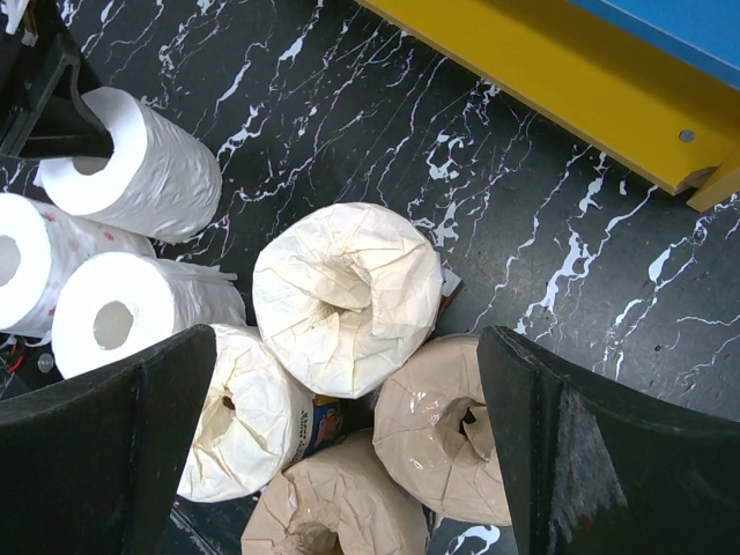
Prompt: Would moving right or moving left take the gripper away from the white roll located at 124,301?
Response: right

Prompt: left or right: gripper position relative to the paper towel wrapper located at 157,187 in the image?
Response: right

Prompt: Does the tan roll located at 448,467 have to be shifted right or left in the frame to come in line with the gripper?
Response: left

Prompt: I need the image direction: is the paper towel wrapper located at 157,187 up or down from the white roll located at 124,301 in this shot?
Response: up

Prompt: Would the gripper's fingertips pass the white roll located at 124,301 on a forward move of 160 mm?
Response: yes

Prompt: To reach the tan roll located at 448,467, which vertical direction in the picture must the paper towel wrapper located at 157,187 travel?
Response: down

